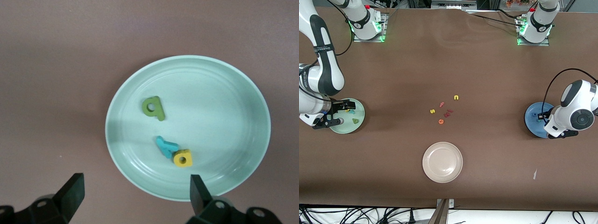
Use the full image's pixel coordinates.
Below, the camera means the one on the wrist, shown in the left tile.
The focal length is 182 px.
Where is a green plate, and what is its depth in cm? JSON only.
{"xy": [220, 107], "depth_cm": 22.3}
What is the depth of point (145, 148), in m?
0.253
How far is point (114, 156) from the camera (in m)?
0.240
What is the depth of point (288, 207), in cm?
26.8
